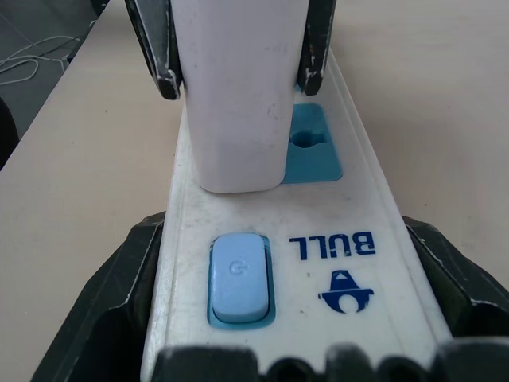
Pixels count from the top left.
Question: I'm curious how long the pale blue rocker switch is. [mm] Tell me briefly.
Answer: 19 mm or so.

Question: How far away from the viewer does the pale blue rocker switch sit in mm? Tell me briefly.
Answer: The pale blue rocker switch sits about 65 mm away.

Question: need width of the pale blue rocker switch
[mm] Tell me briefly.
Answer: Close to 12 mm.

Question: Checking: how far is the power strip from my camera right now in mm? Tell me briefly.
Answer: Approximately 76 mm.

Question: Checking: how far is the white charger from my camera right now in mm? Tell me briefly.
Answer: Its depth is about 63 mm.

